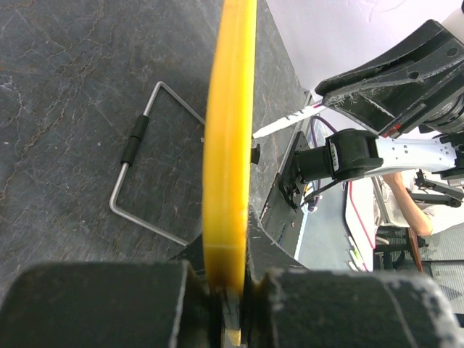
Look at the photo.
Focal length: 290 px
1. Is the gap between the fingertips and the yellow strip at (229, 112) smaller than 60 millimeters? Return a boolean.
false
